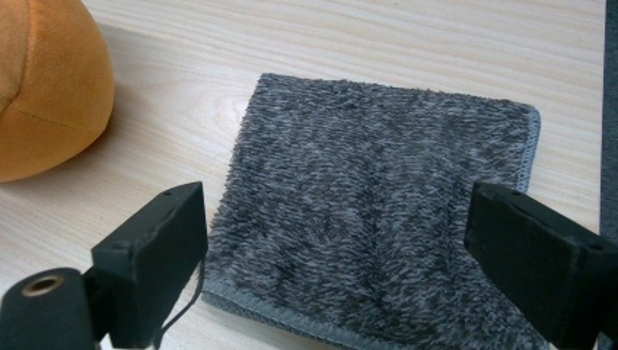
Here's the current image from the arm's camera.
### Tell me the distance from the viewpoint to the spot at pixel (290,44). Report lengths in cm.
22.5cm.

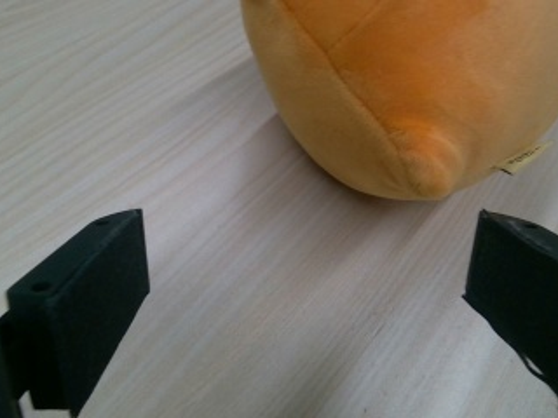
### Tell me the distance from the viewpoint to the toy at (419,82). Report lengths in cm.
11.6cm.

